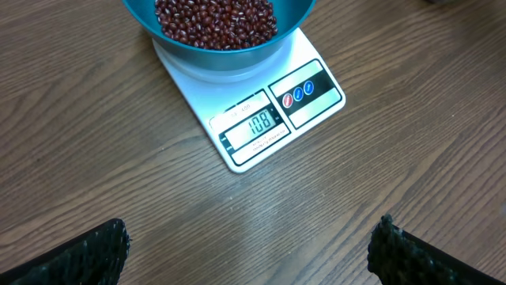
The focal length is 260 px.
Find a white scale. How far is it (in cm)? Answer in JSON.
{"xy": [258, 104], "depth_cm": 26.8}
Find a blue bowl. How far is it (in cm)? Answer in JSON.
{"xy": [227, 56], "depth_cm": 19.5}
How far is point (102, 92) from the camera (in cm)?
27.5
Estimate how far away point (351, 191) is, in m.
0.278
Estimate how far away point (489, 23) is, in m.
0.352
